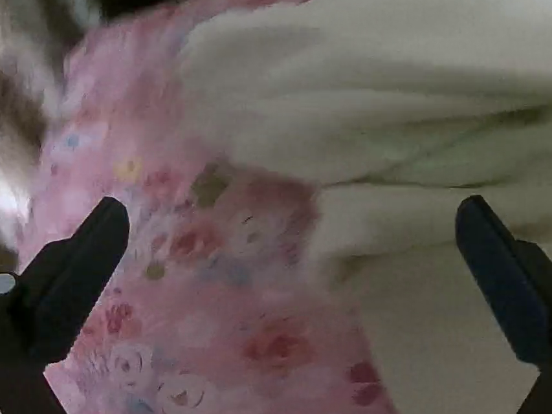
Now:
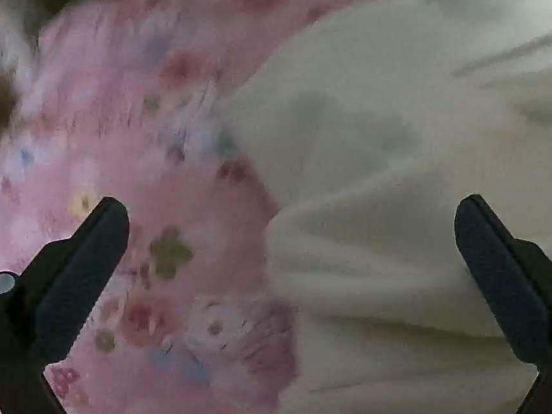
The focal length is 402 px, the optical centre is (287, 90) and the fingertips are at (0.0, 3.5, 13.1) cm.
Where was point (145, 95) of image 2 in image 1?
[174, 81]
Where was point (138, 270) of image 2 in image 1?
[183, 204]
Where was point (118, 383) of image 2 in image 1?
[168, 305]
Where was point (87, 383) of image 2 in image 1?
[140, 313]
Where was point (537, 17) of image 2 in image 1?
out of view
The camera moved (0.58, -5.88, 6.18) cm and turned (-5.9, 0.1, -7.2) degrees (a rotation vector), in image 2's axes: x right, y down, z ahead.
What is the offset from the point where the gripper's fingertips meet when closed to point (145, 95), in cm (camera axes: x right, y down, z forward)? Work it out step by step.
Same point in image 1: (174, 81)
Lens distortion: small
Corrected for the turn = (174, 81) rotated by (5.9, -0.1, 7.2) degrees = (177, 25)
Shift in y = 25 − 95 = -70 px
Pixels from centre = 25 − 90 = -65 px
Depth = (focal length × move down − pixels from centre × move ahead) ÷ shift = (402 × (-5.88) − (-65) × 6.18) ÷ (-70) = (-2363.76 − (-401.7)) ÷ (-70) = -1962.06 ÷ (-70) = 28.0 cm
Right of the camera ≈ -10.3 cm
Down from the camera ≈ 0.3 cm
From the fingertips = (right, down, depth) − fingertips = (-10.3, 0.3, 28.0) − (0.0, 3.5, 13.1) = (-10.3, -3.2, 14.9) cm
Is that point where the fingertips would close? no
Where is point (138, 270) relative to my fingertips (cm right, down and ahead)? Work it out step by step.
Same point in image 1: (183, 204)
Lens distortion: too large to triangulate
Depth ≈ 19.6 cm
Right of the camera ≈ -8.2 cm
Down from the camera ≈ 10.0 cm
From the fingertips = (right, down, depth) − fingertips = (-8.2, 10.0, 19.6) − (0.0, 3.5, 13.1) = (-8.2, 6.5, 6.5) cm
Is that point where the fingertips would close? no
